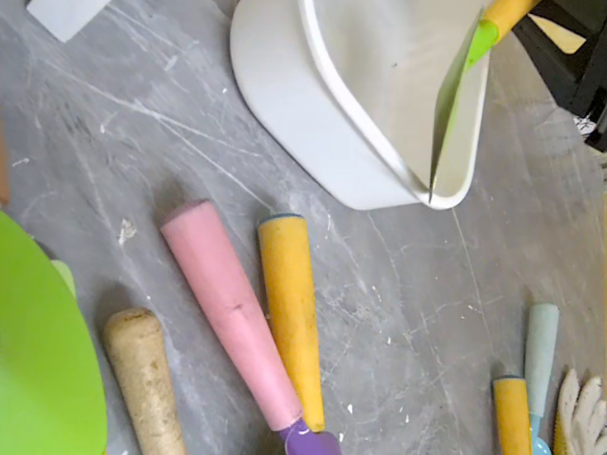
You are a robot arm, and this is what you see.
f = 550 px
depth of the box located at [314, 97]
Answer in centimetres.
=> 27.1cm.
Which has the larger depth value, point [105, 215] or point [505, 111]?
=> Point [505, 111].
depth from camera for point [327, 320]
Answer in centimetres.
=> 32.6cm.
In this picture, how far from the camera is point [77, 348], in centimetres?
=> 18.1cm.
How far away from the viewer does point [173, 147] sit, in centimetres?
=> 26.0cm.
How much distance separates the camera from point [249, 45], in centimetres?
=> 28.2cm.
